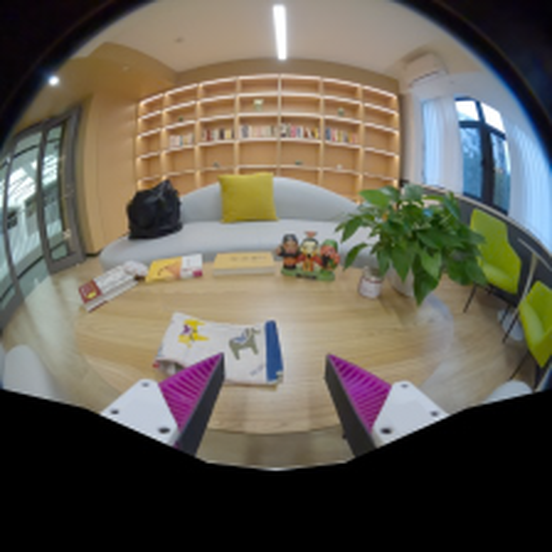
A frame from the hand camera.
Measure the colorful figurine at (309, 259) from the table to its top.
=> Around 12.8 centimeters.
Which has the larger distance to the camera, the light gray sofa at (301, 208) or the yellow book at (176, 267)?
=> The light gray sofa.
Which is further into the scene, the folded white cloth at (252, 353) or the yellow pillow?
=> The yellow pillow.
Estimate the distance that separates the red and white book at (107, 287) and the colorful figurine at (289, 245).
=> Around 61.3 centimeters.
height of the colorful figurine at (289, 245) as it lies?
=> Around 11.4 centimeters.
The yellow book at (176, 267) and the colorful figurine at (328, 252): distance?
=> Around 51.2 centimeters.
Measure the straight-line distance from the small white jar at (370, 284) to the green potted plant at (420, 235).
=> Around 21.1 centimeters.
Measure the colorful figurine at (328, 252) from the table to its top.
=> Around 10.9 centimeters.
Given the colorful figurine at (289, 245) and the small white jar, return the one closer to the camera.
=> The small white jar.
